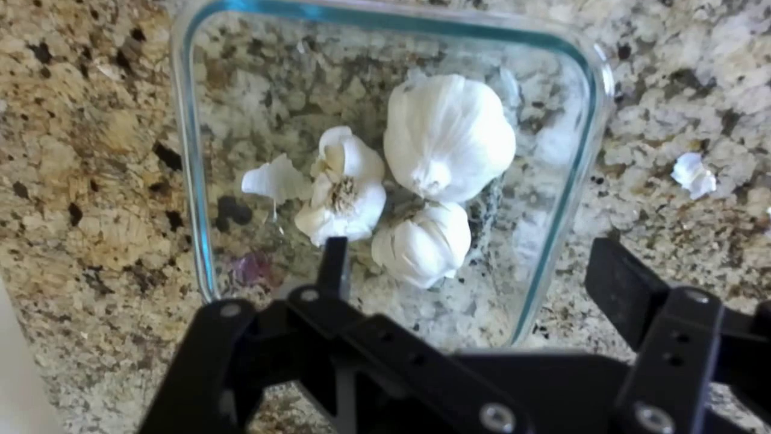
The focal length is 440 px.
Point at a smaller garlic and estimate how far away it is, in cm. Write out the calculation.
Location: (424, 244)
Edge pixels: (386, 270), (468, 224)
Size in the image = √((468 − 386)² + (270 − 224)²) = 94 px
Actual size ≈ 5.0 cm
Depth = focal length × actual size ÷ size in the image = 440 × 5.0 ÷ 94 = 23.4 cm
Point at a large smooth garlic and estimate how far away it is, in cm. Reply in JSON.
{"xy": [449, 142], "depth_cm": 19.0}
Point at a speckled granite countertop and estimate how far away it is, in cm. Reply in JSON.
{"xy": [90, 242], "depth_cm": 29.6}
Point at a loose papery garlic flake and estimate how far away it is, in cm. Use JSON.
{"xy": [276, 179], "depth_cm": 25.0}
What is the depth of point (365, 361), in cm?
8.8
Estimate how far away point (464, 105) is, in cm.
18.5
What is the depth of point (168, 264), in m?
0.298
